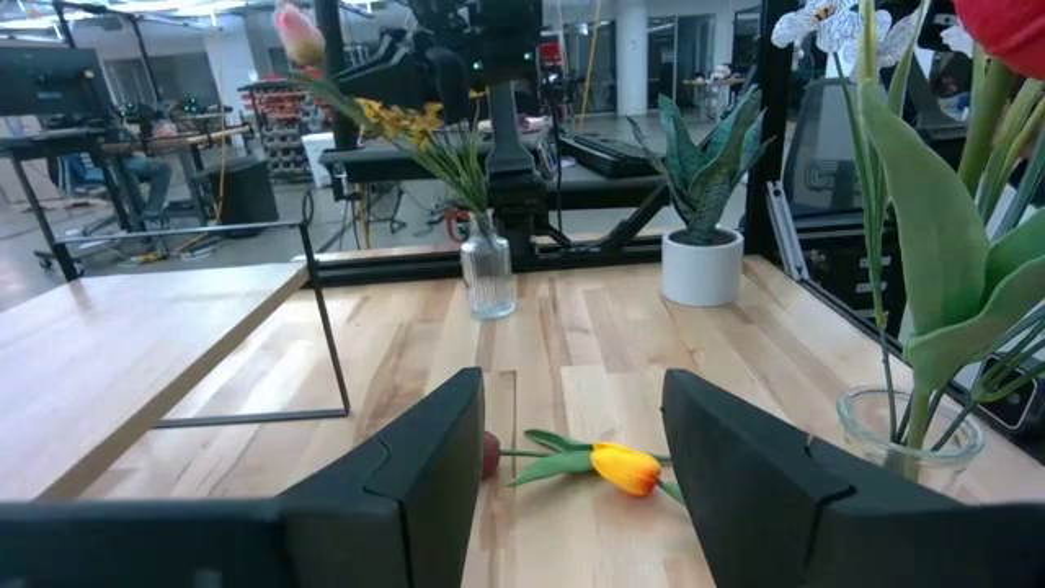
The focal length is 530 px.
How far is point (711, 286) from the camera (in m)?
0.66
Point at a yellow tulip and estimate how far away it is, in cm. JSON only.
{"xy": [622, 464], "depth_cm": 38.5}
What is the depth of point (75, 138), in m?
3.29
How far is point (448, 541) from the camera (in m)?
0.08
